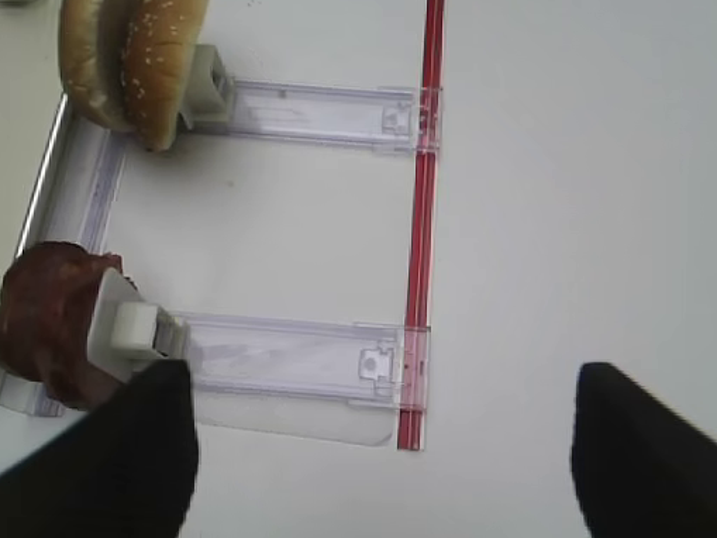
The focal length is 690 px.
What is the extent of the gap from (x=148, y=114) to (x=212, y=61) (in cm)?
4.8

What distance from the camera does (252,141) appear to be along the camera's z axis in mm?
366

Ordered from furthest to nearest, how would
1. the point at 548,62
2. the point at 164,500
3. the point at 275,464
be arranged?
1. the point at 548,62
2. the point at 275,464
3. the point at 164,500

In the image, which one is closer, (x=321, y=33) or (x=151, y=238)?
(x=151, y=238)

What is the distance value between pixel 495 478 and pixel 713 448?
232mm

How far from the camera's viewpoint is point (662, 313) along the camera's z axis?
0.331 meters

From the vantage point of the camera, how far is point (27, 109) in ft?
1.227

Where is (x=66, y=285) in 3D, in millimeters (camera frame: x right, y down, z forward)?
(-112, 6, 273)

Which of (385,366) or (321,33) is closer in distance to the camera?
(385,366)

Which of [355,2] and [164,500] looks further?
[355,2]

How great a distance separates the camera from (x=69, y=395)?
273 millimetres

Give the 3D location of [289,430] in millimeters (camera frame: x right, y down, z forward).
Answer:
(-31, 73, 318)

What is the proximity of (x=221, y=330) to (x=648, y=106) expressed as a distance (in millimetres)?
256

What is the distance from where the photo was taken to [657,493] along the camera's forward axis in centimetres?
8.8

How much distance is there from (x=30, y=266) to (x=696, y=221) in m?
0.311

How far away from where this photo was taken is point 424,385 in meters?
0.323

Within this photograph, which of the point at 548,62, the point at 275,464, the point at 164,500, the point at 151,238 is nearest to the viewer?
the point at 164,500

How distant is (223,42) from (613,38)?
8.78 inches

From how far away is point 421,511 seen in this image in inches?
12.04

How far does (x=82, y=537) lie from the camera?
0.272 feet

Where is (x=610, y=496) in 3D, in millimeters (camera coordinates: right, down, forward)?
(37, 34, 104)

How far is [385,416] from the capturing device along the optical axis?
319 millimetres

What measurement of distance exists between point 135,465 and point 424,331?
0.793 ft
